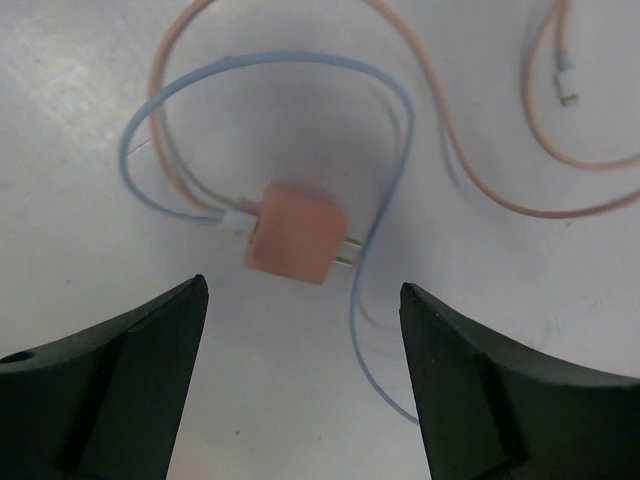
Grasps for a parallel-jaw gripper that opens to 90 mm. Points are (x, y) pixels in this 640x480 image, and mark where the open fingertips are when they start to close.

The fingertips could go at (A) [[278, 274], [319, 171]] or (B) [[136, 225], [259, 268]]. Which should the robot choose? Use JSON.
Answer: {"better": "A", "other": "finger_hits_object"}

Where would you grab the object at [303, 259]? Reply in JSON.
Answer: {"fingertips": [[233, 207], [350, 240]]}

